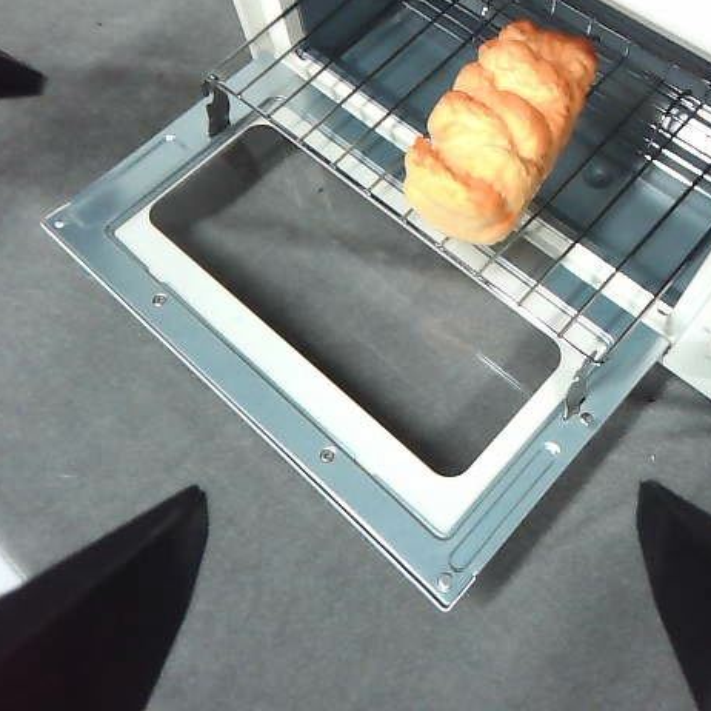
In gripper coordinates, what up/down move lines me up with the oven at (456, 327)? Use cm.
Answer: The TCP, moving up or down in the gripper frame to center on the oven at (456, 327), needs to go 6.2 cm down.
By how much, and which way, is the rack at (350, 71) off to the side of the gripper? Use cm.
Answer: Probably 4.5 cm to the left.
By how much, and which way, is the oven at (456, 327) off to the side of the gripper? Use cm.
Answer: Probably 1.9 cm to the right.
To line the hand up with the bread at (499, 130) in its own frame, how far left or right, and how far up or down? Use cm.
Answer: You'd move 3.3 cm to the right and 4.8 cm up.
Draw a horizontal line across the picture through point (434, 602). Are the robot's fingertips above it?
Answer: Yes.
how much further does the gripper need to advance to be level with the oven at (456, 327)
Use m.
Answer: Something like 0.262 m.
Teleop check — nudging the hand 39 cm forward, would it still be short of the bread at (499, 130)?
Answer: No.
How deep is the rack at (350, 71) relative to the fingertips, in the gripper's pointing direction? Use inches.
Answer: 14.5 in or so.
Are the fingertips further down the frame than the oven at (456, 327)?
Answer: Yes.
